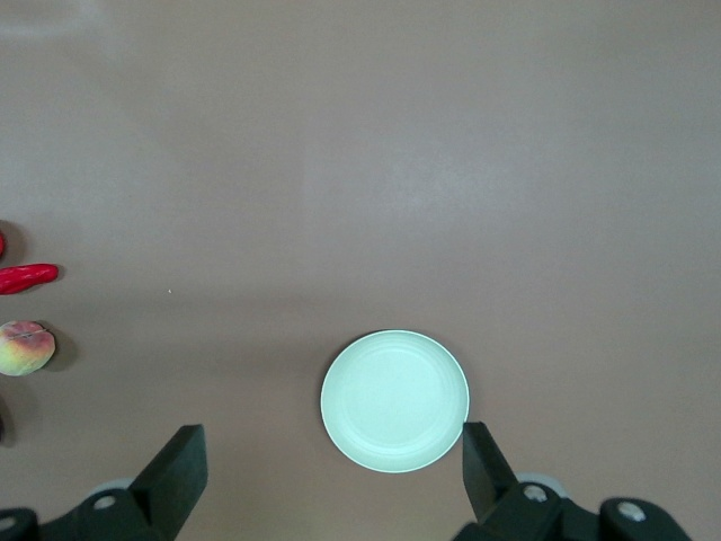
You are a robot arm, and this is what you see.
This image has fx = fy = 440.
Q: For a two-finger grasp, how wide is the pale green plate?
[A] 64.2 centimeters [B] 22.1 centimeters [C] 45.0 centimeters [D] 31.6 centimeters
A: B
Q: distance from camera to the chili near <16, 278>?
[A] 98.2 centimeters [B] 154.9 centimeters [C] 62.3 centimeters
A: C
